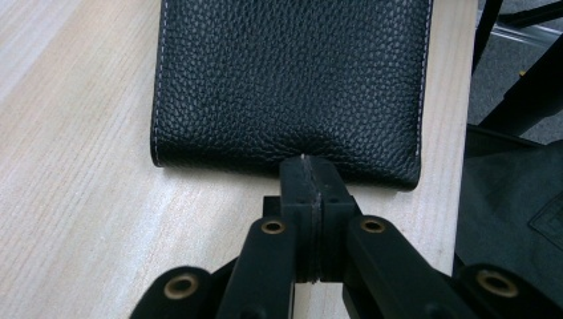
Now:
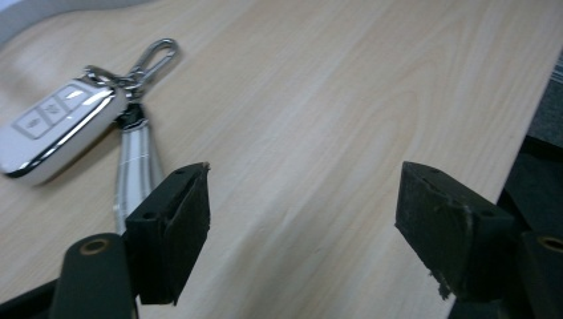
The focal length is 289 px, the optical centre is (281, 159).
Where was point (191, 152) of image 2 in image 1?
out of view
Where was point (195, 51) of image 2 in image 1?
out of view
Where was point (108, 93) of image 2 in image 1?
out of view
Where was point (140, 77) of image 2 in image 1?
out of view
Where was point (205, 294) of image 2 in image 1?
out of view
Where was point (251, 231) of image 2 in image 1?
out of view
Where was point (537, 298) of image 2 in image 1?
on the gripper
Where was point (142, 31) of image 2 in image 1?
out of view
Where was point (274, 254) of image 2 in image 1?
out of view
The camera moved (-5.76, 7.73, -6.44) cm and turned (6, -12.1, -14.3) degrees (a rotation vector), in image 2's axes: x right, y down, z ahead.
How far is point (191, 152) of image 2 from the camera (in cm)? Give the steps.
Match in image 1: out of view, so can't triangulate
Estimated depth: about 15.8 cm
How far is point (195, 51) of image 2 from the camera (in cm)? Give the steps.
Match in image 1: out of view, so can't triangulate
Estimated depth: about 19.1 cm
